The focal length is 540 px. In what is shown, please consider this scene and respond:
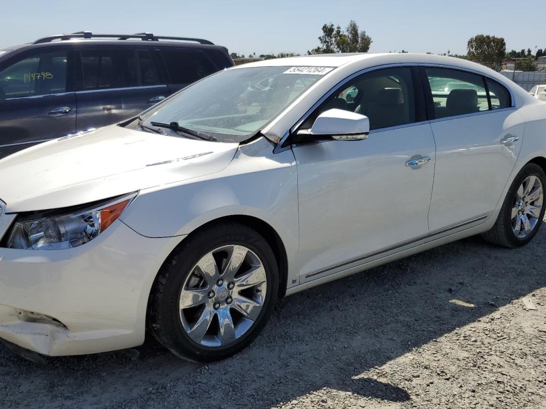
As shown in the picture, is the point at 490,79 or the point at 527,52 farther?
the point at 527,52

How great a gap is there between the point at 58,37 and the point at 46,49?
0.49 metres

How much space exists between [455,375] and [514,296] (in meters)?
1.29

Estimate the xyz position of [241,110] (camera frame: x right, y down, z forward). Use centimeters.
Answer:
(-21, -62, 352)

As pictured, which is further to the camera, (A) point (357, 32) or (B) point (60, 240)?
(A) point (357, 32)

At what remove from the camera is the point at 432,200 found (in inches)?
152

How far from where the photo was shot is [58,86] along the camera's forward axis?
20.4 feet

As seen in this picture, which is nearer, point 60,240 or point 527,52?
point 60,240

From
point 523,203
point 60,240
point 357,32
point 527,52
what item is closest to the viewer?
point 60,240

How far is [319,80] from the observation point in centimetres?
341

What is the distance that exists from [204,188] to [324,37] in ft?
167

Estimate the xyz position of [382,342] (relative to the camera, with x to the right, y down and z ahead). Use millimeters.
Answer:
(654, 826, 3238)

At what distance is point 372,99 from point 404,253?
1103 mm

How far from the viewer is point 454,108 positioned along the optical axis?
13.5 ft

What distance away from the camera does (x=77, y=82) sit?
633cm

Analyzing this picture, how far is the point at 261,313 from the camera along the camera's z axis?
308 centimetres

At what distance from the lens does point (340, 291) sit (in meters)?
3.96

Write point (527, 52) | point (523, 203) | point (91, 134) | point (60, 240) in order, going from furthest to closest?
point (527, 52) > point (523, 203) > point (91, 134) > point (60, 240)

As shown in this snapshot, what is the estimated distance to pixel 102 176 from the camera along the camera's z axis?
2.72 meters

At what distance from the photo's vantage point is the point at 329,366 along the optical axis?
296 centimetres

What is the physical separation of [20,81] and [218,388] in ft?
15.6

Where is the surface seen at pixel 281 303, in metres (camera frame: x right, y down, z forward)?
(0.06, 0.69, 3.74)

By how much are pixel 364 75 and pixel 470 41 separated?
61.6 metres
